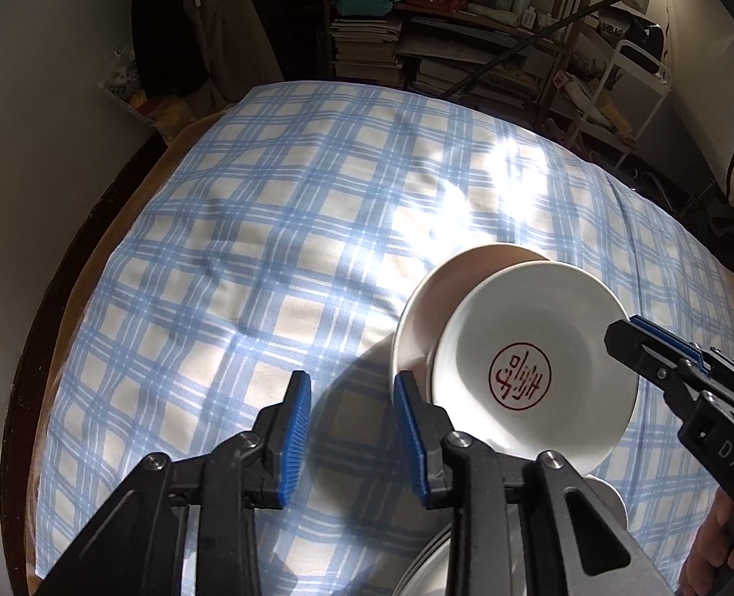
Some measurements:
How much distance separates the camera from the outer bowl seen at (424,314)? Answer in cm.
about 15.4 cm
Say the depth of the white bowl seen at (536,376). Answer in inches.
about 6.3 in
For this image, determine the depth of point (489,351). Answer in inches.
about 6.4 in
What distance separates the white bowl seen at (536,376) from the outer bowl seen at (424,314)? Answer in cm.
about 8.0 cm
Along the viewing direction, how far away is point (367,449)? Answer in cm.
about 17.7 cm
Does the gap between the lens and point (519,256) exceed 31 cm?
no
